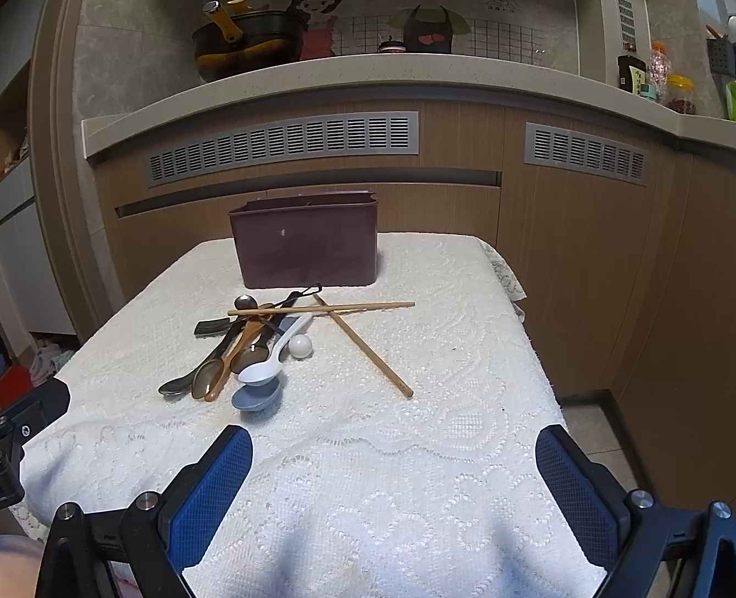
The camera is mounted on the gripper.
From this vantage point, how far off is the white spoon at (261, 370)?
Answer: The camera is 26.3 centimetres from the white spoon at (261, 370).
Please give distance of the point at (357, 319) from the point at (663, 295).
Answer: ~69.7 centimetres
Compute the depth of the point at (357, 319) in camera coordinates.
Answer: Roughly 35.9 centimetres from the viewpoint.
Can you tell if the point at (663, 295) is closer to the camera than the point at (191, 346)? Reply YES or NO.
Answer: NO
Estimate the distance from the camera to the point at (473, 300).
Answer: Looks like 38.2 centimetres.
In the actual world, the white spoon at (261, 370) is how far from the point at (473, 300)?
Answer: Roughly 24.8 centimetres in a straight line.
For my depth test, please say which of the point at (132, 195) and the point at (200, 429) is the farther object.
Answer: It would be the point at (132, 195).
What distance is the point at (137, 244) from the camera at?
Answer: The camera is 70.2 centimetres from the point at (137, 244).
